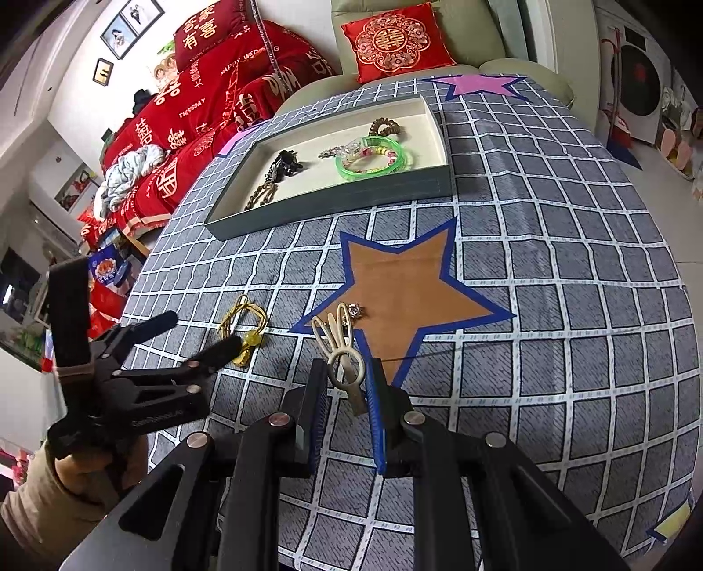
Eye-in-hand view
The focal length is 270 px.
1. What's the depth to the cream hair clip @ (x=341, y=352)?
5.0 in.
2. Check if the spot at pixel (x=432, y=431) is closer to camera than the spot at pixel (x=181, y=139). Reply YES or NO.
YES.
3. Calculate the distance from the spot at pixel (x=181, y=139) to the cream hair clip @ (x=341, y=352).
85.3 in.
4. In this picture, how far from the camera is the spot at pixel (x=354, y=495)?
5.4 in.
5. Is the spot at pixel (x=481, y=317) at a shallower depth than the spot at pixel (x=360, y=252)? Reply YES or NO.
YES.
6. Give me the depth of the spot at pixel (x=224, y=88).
46.3 in.
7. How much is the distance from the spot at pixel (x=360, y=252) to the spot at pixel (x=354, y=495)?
7.3 in.
